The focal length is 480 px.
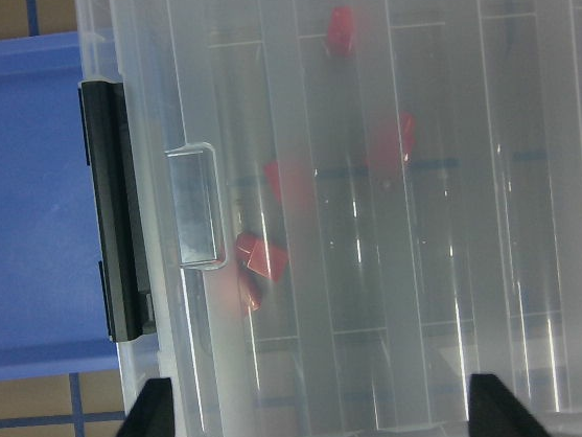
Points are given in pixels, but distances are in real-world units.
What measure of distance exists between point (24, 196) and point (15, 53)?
14.1 centimetres

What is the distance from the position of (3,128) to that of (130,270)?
276mm

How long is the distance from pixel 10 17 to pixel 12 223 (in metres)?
0.211

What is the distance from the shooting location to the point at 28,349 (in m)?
0.504

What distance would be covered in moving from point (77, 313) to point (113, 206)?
23.3cm

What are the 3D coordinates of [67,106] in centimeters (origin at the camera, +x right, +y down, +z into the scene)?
(-22.9, -11.5, 49.0)

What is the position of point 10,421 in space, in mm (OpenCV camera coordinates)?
(-302, 219, 517)

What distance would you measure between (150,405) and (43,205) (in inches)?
17.13

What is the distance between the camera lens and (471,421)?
0.147 metres

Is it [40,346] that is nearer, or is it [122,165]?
[122,165]

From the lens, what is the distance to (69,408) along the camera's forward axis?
515 mm

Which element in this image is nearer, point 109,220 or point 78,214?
point 109,220

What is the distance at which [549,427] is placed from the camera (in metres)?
0.275

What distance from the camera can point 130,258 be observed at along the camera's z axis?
331mm

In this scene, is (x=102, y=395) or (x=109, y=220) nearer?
(x=109, y=220)

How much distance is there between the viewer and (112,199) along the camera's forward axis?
325 mm

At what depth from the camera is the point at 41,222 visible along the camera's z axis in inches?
19.61

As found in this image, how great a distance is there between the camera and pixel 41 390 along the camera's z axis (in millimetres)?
513

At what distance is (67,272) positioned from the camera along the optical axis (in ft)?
1.647

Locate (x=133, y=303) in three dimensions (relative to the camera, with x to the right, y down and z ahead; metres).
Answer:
(-0.109, 0.059, 0.333)

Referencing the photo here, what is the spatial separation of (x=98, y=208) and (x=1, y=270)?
25.4 centimetres
